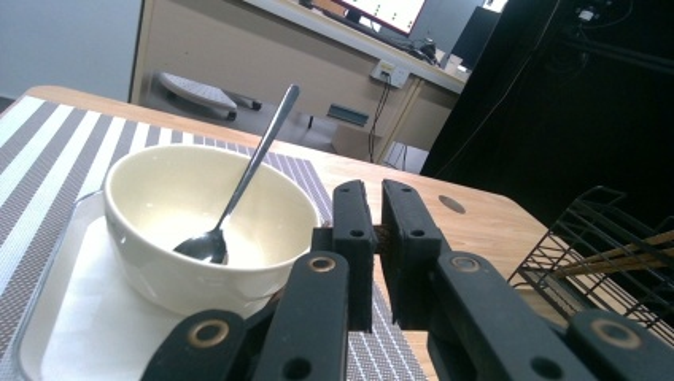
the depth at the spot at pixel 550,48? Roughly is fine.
1.4 metres
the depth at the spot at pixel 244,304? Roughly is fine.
0.2 metres
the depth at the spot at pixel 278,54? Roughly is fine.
1.4 metres
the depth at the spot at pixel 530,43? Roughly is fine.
1.4 metres
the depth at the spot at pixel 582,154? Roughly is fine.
1.3 metres
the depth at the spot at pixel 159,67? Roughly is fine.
1.3 metres
